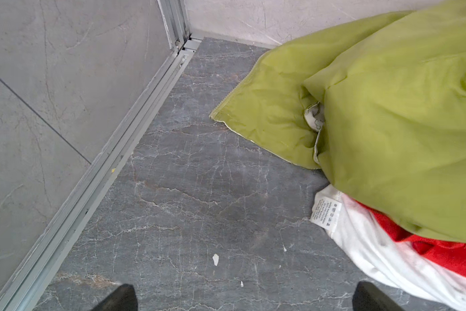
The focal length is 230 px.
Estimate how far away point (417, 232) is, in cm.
19.2
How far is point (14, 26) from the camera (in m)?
0.21
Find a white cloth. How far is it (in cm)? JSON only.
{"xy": [387, 260], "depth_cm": 20.7}
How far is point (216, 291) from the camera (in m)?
0.21
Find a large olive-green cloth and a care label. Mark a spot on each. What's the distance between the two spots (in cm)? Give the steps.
Large olive-green cloth: pixel (438, 85), depth ~ 19.7 cm
Care label: pixel (327, 207), depth ~ 23.2 cm
Offset in the image plane ~ 13.5 cm
Depth offset = 23.2 - 19.7 = 3.5 cm
Straight-line distance = sqrt(offset in the image plane**2 + depth offset**2) = sqrt(13.5**2 + 3.5**2) = 13.9 cm
